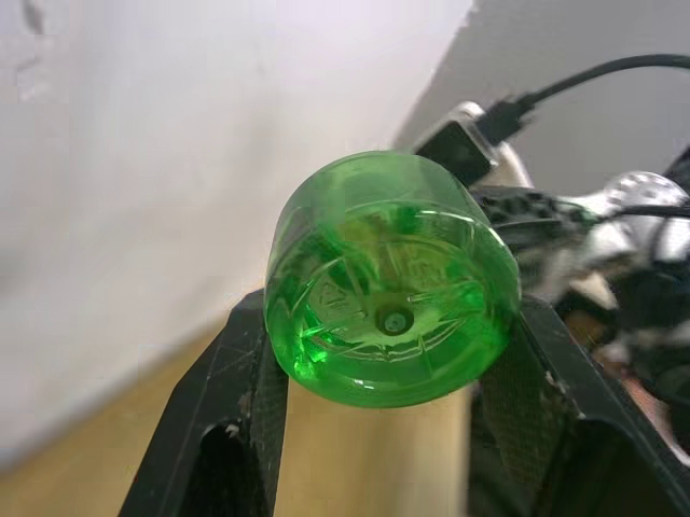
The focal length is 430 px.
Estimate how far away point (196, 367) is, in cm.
6.6
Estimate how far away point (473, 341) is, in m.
0.074
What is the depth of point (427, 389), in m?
0.077
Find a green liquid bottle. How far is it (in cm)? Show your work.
Position in the image: (394, 284)
Edges: (269, 267), (519, 294)
Span in the image = √((519 − 269)² + (294 − 267)²) = 251 px
Physical span ≈ 4.3 cm
Depth = focal length × physical span ÷ span in the image = 430 × 4.3 ÷ 251 = 7.4 cm
